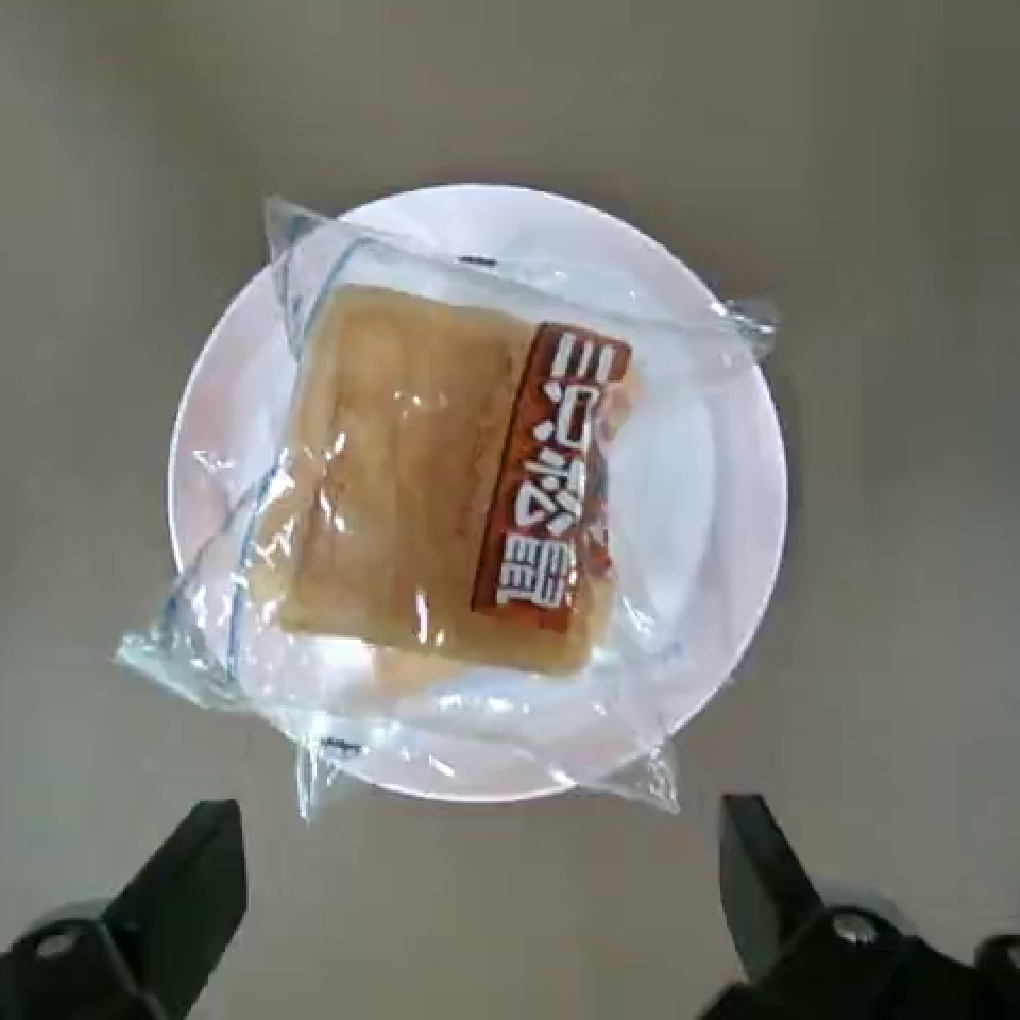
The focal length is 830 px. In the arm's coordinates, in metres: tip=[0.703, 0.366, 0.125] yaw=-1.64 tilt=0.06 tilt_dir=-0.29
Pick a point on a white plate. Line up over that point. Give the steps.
White plate: at (744, 487)
Where the gripper would land: (503, 668)
Error right in the picture ≈ 0.073 m
Error up in the picture ≈ 0.057 m
Picture right, in the arm's axes = (cos(yaw), sin(yaw)) = (cos(-1.64), sin(-1.64)) = (-0.069, -0.998)
Picture up, in the arm's axes = (-sin(yaw), cos(yaw)) = (0.998, -0.069)
Move = error right × picture right + error up × picture up = 0.073 × (-0.069, -0.998) + 0.057 × (0.998, -0.069) = (0.052, -0.077) m
Goal = tip + move = (0.703, 0.366) + (0.052, -0.077) = (0.755, 0.289) m
Length of the move = √(0.052² + (-0.077)²) = 0.093 m
Lined up before moving (within 0.02 m)? 0.093 ≥ 0.02, so no
